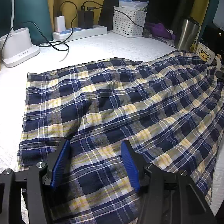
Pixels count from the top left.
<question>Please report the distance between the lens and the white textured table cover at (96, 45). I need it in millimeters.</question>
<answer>Approx. 297 millimeters</answer>
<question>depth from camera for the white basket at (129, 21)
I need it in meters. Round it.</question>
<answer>Approx. 0.33 meters</answer>
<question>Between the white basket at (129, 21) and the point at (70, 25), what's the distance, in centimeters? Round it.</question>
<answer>Approx. 21 centimeters</answer>
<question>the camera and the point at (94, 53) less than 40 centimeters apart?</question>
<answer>Yes</answer>
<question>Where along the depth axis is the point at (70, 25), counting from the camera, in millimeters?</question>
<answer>Approx. 308 millimeters</answer>
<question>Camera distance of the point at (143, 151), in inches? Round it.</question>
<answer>Approx. 5 inches</answer>
